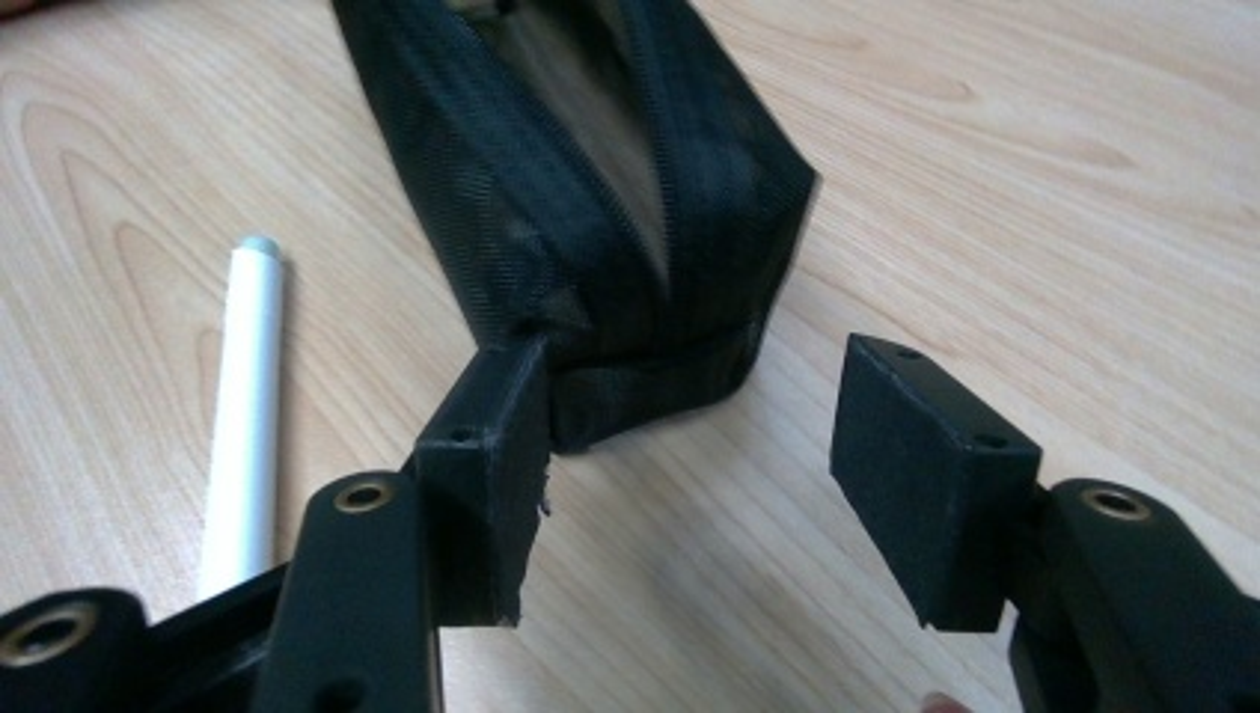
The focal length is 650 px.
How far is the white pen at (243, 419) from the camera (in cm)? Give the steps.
True size ≈ 1.2 cm
Endpoints: (217, 417), (273, 422)
Size in the image = √((273 − 217)² + (422 − 417)²) = 56 px
Distance from the camera = focal length × true size ÷ size in the image = 650 × 1.2 ÷ 56 = 13.9 cm
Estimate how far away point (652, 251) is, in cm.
11.8
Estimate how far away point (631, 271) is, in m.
0.115
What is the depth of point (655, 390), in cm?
14.0
